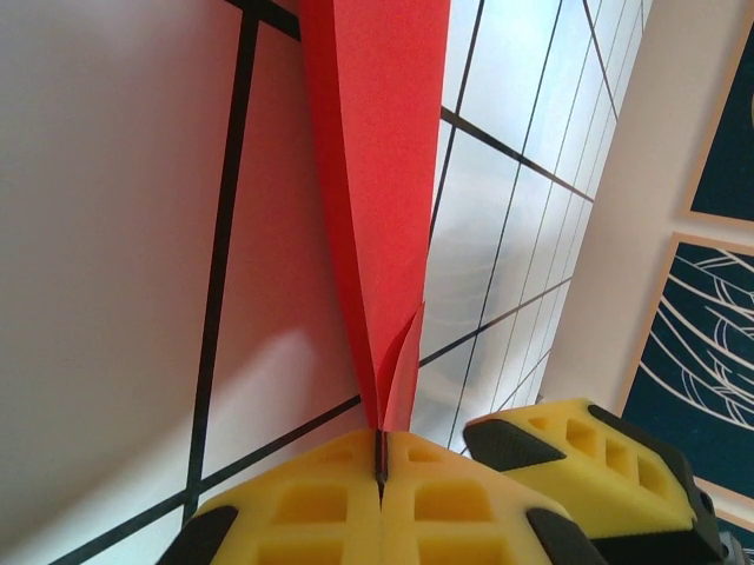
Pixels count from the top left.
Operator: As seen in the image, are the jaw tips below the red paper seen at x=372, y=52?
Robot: Yes.
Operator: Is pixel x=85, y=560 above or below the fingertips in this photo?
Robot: Pixel x=85, y=560 appears below the fingertips in the photo.
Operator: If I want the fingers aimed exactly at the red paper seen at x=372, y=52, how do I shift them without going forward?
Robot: You'd go 0.2cm left and 7.3cm up.
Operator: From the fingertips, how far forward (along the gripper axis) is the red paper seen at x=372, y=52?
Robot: Close to 4.3cm.
